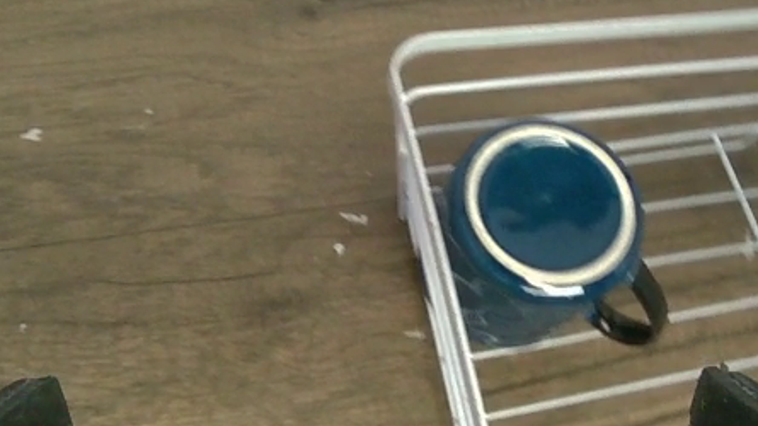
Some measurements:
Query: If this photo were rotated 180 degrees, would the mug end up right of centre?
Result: no
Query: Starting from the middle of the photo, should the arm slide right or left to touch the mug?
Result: right
